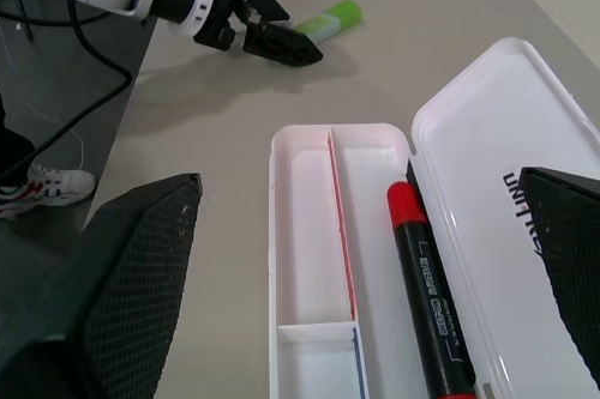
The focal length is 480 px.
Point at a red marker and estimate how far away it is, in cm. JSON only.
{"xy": [449, 375], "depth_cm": 20.0}
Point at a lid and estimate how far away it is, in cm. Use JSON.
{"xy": [505, 118], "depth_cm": 25.7}
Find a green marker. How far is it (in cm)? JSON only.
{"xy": [346, 13], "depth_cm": 45.3}
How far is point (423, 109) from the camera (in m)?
0.310
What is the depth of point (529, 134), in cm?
24.0
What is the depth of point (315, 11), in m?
0.485
